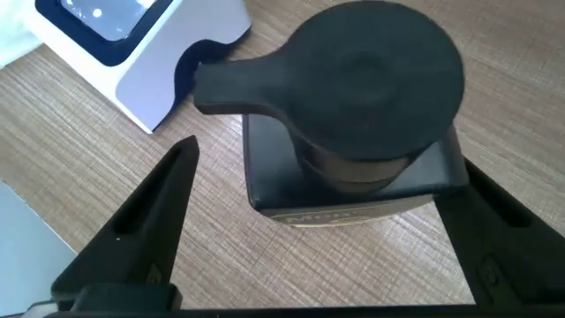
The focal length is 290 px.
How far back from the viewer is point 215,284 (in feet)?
0.567

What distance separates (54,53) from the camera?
0.782 feet

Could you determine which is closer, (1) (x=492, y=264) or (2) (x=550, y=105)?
(1) (x=492, y=264)

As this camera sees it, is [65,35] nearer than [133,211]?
No

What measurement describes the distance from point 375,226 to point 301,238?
45 mm

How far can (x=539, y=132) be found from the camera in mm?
182

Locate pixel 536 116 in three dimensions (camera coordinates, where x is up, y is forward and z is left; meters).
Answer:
(0.027, 0.185, -0.166)

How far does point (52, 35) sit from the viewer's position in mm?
171

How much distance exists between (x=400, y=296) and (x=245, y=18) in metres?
0.209

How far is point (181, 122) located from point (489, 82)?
217 mm

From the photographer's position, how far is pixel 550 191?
171 millimetres

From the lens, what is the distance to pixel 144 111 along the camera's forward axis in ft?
0.590

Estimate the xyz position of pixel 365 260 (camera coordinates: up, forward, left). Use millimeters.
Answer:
(-60, 169, -50)

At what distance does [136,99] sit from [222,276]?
11.7 cm

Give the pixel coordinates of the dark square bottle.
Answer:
(353, 115)

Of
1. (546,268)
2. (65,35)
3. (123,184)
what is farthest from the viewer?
(123,184)

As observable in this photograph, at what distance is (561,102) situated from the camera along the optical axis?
187 millimetres

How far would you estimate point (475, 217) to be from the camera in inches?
3.32
